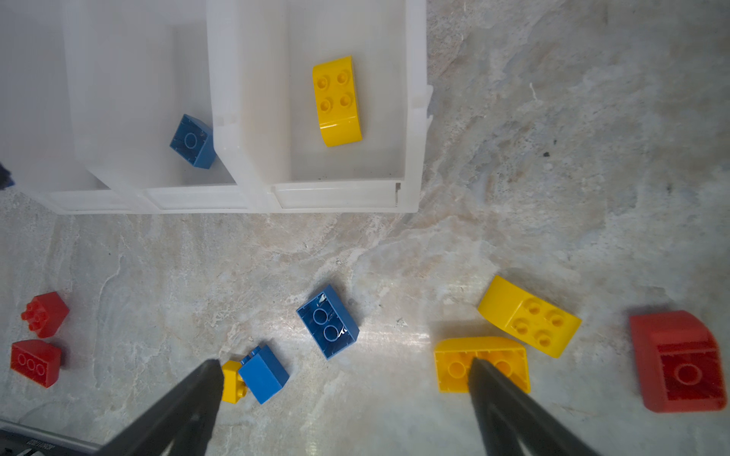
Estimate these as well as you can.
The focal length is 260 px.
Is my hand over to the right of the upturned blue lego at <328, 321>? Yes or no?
Yes.
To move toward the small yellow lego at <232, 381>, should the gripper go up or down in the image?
down
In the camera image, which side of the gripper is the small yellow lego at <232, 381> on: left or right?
left
